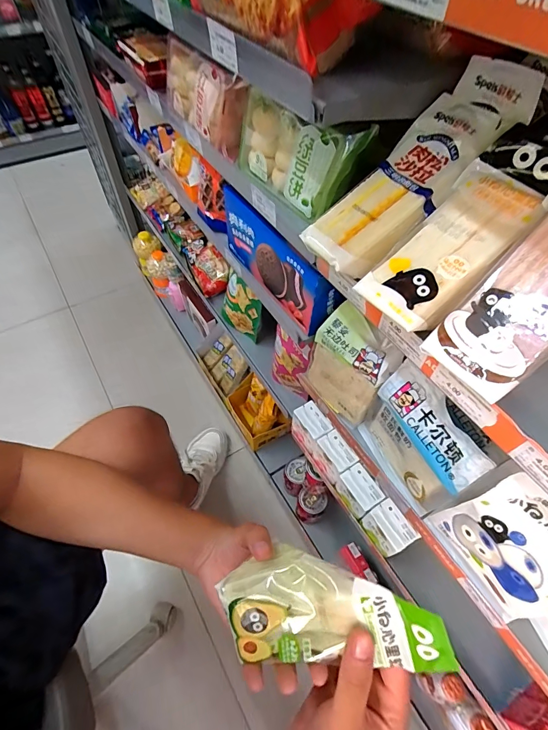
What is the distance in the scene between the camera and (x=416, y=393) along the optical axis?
39.2 centimetres

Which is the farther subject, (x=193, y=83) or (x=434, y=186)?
(x=193, y=83)

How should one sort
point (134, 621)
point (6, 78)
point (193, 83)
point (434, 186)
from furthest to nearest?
point (6, 78)
point (134, 621)
point (193, 83)
point (434, 186)

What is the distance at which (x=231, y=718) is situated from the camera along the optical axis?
2.315ft

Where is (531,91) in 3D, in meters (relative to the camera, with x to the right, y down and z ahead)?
(0.188, -0.200, 0.265)

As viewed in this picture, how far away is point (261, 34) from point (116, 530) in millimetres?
469

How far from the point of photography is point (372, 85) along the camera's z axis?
0.298m

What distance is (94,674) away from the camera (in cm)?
66.2

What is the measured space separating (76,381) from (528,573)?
1.540 metres

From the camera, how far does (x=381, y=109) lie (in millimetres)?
308

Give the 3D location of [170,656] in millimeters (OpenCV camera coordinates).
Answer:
(-221, 625, 777)

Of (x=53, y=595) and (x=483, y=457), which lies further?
(x=53, y=595)

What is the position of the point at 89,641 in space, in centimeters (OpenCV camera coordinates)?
(-38.7, 58.2, 76.2)

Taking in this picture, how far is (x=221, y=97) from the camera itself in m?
0.430

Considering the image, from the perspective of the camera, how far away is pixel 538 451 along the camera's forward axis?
23.5 cm

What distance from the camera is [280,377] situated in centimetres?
69.1

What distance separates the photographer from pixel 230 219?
21.06 inches

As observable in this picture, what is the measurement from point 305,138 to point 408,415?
302 millimetres

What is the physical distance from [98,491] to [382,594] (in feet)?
0.944

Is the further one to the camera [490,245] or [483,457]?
[483,457]

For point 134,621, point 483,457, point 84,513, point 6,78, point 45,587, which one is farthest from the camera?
point 6,78

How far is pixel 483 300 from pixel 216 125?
388 millimetres

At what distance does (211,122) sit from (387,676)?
587 mm
